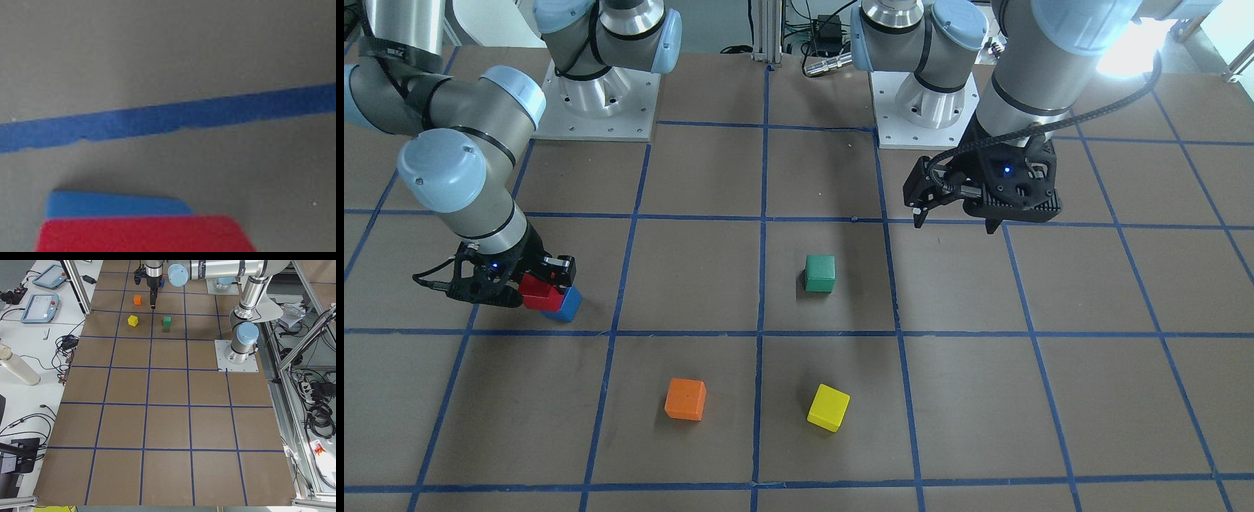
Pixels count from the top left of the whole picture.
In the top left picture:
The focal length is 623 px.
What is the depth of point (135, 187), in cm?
21.7
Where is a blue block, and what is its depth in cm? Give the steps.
Pixel: (115, 204)
Endpoints: (46, 204), (185, 204)
Apparent size = 185 - 46 = 139 px
Actual size ~ 4.8 cm
Distance = focal length * actual size / apparent size = 623 * 4.8 / 139 = 21.5 cm
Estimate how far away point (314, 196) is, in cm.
22.1
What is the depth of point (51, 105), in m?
0.210
